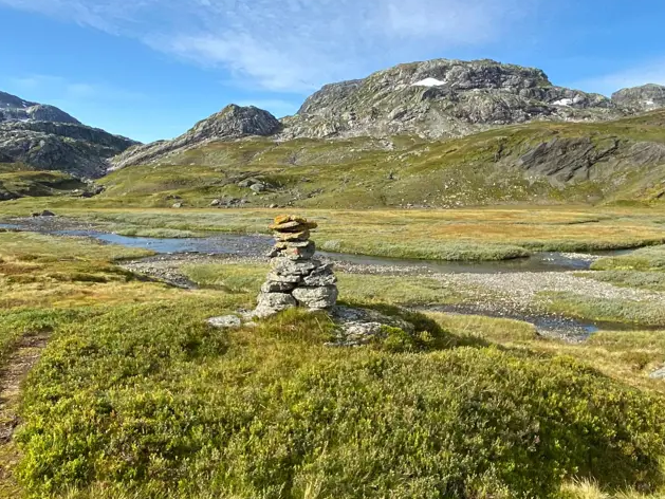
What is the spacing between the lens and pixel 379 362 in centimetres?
1352

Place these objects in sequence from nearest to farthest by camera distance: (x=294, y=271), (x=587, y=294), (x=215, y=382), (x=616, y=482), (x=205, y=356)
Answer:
(x=616, y=482) < (x=215, y=382) < (x=205, y=356) < (x=294, y=271) < (x=587, y=294)

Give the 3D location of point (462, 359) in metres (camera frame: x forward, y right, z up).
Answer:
(14.31, 4.17, -3.52)

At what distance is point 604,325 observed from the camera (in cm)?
3699

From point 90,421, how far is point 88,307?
21830mm

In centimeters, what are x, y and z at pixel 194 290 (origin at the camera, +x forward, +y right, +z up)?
(4967, -1467, -437)

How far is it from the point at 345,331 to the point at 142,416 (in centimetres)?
803

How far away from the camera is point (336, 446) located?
9583 millimetres

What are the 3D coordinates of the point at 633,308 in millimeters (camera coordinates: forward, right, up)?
(39178, 27010, -5289)

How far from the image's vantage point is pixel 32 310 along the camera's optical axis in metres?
27.5

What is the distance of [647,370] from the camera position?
73.3 ft

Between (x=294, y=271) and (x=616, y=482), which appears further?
(x=294, y=271)

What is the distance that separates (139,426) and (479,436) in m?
7.33

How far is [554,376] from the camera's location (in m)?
13.5

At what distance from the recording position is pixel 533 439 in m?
10.5

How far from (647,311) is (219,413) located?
134 feet

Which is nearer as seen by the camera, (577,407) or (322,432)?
(322,432)

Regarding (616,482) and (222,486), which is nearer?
(222,486)

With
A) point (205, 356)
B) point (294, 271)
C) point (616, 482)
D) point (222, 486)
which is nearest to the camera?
point (222, 486)

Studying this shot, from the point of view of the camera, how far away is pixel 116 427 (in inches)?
394

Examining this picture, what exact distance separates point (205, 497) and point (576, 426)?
903 cm

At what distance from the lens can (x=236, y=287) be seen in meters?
52.3

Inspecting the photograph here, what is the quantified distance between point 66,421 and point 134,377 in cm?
316
